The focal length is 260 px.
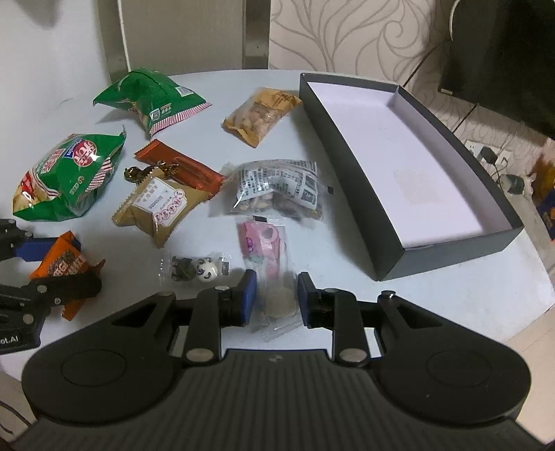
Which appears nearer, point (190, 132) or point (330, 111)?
point (190, 132)

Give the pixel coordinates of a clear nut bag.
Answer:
(277, 191)

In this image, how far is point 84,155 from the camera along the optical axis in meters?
0.176

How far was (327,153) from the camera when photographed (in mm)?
264

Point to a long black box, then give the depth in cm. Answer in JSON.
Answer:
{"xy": [451, 256], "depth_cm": 16.5}

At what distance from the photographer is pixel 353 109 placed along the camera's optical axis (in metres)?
0.339

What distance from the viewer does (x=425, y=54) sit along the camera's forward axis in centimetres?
49.4

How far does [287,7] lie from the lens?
423 mm

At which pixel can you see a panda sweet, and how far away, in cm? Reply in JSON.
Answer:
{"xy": [194, 269], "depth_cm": 16.5}

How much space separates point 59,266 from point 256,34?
1.697 feet

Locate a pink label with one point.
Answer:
[263, 243]

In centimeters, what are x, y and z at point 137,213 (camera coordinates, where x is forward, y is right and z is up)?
(17.3, -10.5, 0.3)

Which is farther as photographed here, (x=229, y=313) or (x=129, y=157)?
(x=129, y=157)

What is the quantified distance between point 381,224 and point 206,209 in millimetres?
135

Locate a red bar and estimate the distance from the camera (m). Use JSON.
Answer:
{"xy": [180, 166], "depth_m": 0.219}

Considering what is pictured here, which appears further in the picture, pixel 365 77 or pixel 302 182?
pixel 365 77

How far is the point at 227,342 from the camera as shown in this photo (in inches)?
5.54

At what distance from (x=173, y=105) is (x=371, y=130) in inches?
9.82

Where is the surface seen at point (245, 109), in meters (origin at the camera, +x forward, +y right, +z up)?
(0.266, -0.036, 0.119)

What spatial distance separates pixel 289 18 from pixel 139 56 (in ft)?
1.132

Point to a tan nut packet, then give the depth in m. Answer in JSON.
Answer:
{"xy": [260, 115], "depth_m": 0.264}

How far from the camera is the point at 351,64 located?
0.539 metres

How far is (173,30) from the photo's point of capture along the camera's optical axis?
401 mm
